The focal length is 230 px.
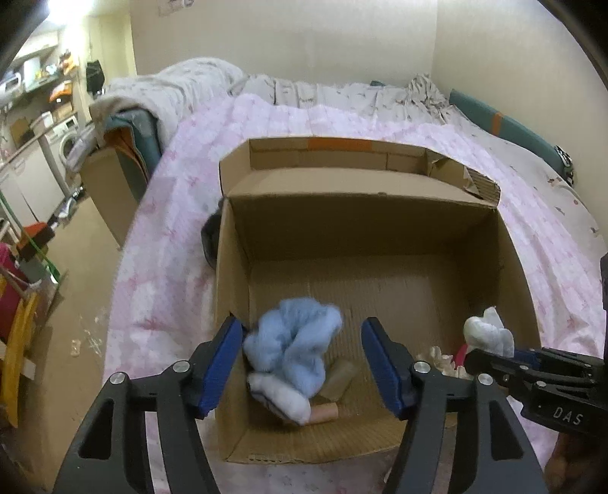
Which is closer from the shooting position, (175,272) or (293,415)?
(293,415)

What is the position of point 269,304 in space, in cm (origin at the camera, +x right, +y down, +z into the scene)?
(-3.2, 4.7, 23.5)

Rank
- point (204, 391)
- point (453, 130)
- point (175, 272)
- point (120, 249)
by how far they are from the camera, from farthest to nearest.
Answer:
point (120, 249) > point (453, 130) > point (175, 272) > point (204, 391)

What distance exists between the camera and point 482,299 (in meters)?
0.217

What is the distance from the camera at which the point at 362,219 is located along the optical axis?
0.202 m

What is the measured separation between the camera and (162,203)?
32.1 centimetres

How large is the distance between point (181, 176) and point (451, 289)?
45.4 cm

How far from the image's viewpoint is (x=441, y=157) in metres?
0.288

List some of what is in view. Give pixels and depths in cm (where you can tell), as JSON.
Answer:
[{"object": "bed", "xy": [171, 213], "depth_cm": 30.6}, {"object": "small tube", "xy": [323, 412], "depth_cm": 17.1}, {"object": "cardboard box", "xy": [509, 266]}]

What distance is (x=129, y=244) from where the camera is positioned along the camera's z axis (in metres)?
0.298

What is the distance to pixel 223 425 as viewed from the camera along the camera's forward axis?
0.104 metres

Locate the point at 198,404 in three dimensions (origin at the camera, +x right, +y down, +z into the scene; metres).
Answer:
(-0.034, 0.049, 0.062)

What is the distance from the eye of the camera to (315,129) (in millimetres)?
589

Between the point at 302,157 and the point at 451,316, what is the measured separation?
0.961ft

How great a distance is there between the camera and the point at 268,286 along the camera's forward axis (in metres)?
0.244

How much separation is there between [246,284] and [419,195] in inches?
7.22

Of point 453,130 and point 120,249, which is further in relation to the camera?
point 120,249

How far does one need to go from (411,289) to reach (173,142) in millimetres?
489
